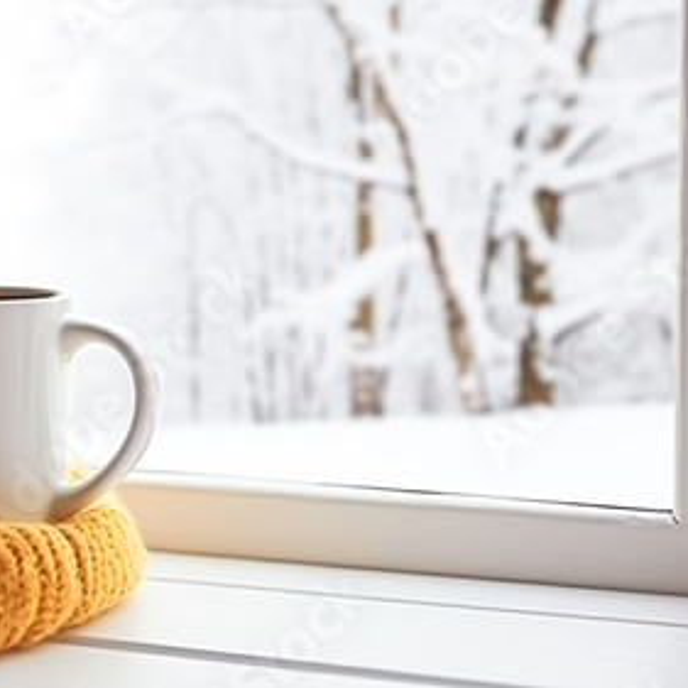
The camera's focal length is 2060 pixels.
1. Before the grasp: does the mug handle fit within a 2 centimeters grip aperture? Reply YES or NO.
NO
